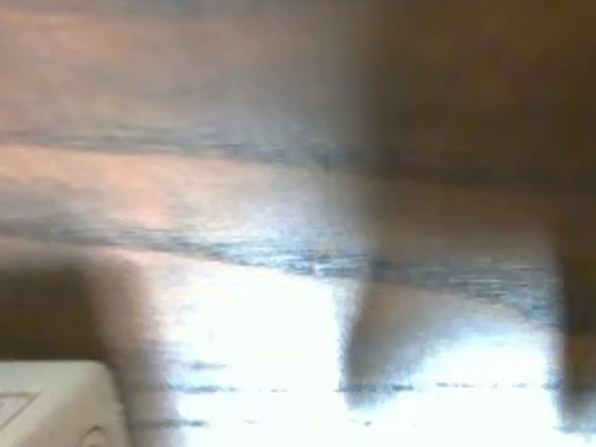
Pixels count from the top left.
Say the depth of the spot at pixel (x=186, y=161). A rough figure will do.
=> Approximately 10 centimeters.
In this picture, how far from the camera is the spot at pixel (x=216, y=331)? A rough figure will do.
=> I'd estimate 11 centimeters.
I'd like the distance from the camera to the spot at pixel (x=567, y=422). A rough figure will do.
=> About 10 centimeters from the camera.
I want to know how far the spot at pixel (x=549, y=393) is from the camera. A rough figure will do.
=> Close to 10 centimeters.
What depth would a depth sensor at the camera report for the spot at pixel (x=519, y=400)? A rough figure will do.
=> Approximately 10 centimeters.
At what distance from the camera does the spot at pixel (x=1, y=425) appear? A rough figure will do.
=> Somewhere near 10 centimeters.
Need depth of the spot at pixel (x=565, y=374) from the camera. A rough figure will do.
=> Maybe 10 centimeters.
